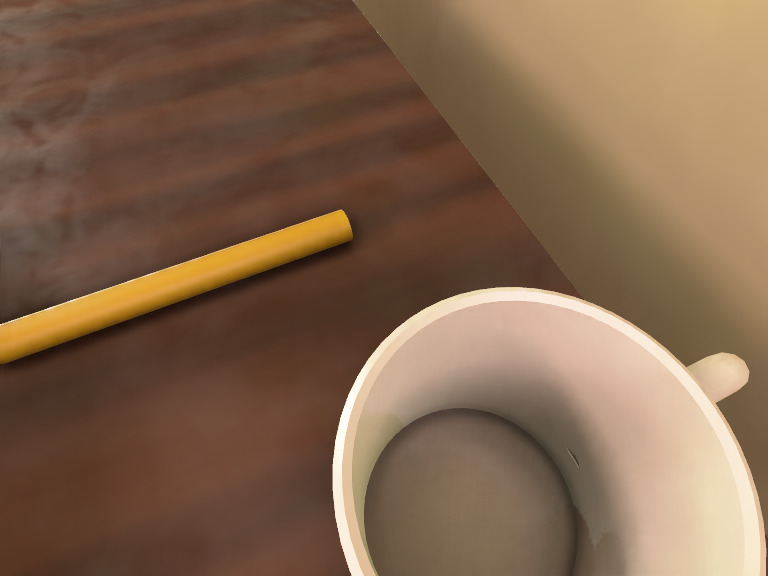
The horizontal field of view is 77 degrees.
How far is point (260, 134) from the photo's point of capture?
0.284 m

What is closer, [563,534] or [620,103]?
[563,534]

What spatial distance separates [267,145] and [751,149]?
0.353m

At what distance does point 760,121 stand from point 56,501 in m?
0.473

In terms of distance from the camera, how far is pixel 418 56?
2.577 ft

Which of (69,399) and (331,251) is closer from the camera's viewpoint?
(69,399)

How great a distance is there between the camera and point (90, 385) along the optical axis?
0.204 m

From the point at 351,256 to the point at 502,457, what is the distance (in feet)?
0.380

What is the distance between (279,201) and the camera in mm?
258

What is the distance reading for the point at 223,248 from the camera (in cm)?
24.2

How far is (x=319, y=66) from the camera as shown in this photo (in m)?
0.319

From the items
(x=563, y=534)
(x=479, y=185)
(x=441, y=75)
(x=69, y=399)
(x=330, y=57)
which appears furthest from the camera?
(x=441, y=75)

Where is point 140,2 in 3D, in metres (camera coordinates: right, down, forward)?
(-0.177, -0.207, 0.351)

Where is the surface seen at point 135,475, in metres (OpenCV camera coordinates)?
(-0.096, 0.072, 0.186)

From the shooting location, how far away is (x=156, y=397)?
0.662 ft

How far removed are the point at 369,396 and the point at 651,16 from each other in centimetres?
43.7

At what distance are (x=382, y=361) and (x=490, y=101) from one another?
61.2 cm

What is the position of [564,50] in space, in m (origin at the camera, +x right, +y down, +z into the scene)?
(0.185, -0.244, 0.495)

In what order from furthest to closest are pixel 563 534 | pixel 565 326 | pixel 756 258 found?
pixel 756 258, pixel 563 534, pixel 565 326

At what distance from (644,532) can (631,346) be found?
0.180 feet

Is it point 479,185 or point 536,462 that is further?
point 479,185

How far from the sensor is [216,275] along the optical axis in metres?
0.219

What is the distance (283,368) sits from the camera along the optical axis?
0.210 meters
